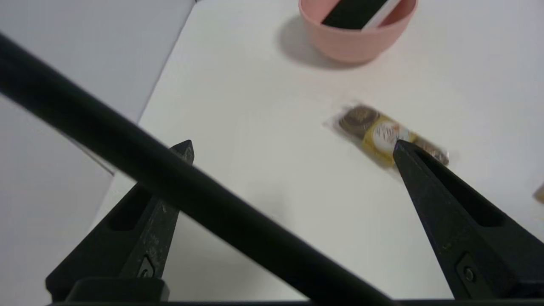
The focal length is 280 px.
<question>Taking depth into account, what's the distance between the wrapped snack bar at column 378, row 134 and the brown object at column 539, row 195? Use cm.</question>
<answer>Roughly 15.6 centimeters.</answer>
